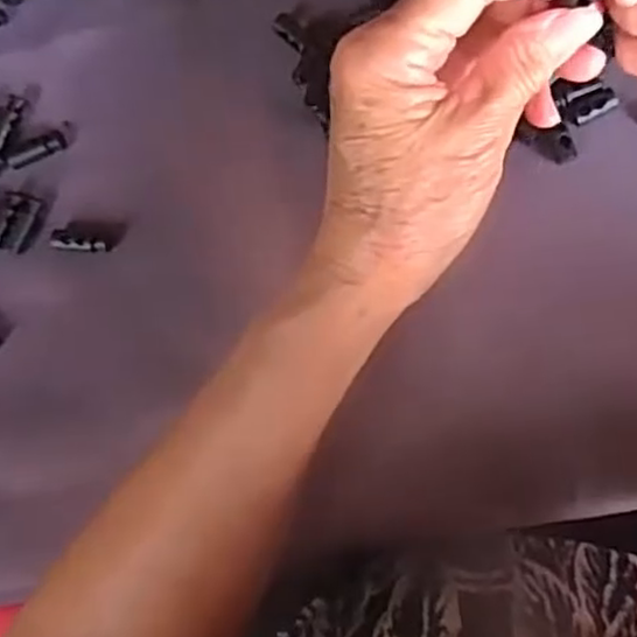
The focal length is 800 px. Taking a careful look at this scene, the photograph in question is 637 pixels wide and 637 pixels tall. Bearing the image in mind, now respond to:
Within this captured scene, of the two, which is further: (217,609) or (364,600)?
(364,600)

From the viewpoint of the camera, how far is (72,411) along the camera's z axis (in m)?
0.352

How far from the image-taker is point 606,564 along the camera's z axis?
339 mm

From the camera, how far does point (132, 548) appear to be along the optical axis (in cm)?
28.8

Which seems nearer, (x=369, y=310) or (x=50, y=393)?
(x=369, y=310)

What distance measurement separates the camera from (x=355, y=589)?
0.359 meters

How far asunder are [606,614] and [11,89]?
32.8 centimetres

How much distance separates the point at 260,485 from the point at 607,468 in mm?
129

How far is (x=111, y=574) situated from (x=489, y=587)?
0.146m

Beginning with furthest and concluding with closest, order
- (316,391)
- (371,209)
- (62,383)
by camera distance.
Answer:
1. (62,383)
2. (316,391)
3. (371,209)

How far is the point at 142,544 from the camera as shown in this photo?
0.943 feet

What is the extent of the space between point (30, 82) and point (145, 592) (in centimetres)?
21.7

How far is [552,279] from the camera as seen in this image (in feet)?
0.994

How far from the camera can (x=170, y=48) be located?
34.0 centimetres

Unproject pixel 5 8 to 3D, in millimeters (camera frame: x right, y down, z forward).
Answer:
(-140, -139, 364)

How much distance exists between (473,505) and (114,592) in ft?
0.438

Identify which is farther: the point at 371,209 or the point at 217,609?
the point at 217,609

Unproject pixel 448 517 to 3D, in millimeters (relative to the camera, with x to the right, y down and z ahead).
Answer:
(52, 78, 317)

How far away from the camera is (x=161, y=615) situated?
283 mm

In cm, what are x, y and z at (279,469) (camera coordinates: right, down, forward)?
(-1.3, 5.2, 28.5)

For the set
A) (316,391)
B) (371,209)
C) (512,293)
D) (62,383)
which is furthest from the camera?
(62,383)

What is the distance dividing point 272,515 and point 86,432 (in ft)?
0.340

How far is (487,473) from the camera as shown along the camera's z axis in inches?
12.22
